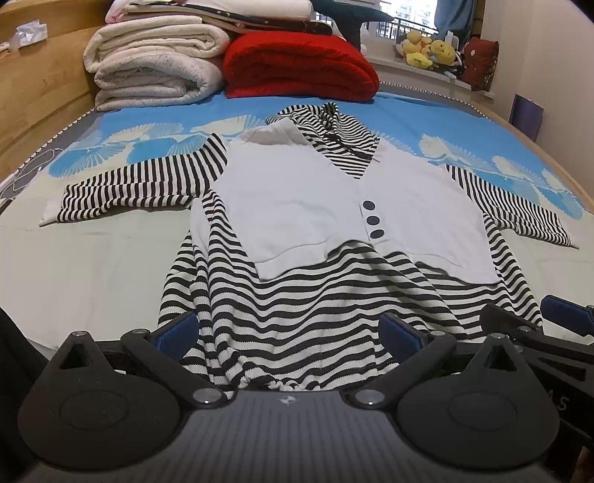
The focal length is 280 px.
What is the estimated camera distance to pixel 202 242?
1.058ft

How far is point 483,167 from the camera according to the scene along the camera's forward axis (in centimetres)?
62.5

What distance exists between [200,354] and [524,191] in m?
0.851

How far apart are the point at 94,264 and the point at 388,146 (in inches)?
25.12

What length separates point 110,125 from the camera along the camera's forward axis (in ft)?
2.310

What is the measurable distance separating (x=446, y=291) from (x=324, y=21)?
111.0 centimetres

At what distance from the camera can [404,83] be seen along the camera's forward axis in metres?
1.261

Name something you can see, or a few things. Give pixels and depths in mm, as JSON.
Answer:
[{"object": "bed", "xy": [92, 267], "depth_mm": 316}]

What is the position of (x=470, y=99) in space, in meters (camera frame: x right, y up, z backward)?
(1.096, 0.914, -1.252)

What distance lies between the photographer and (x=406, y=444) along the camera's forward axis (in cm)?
4.2

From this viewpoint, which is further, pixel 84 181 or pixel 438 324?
pixel 84 181

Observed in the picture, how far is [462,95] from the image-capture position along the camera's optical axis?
1.248 m

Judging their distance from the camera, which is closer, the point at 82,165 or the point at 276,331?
the point at 276,331

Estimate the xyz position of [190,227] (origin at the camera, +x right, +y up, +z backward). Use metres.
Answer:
(-0.136, 0.027, -0.353)

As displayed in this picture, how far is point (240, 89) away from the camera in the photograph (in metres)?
0.868

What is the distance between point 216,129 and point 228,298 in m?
0.530

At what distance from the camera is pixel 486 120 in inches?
41.55

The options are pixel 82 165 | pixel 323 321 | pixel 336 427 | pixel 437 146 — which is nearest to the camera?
pixel 336 427
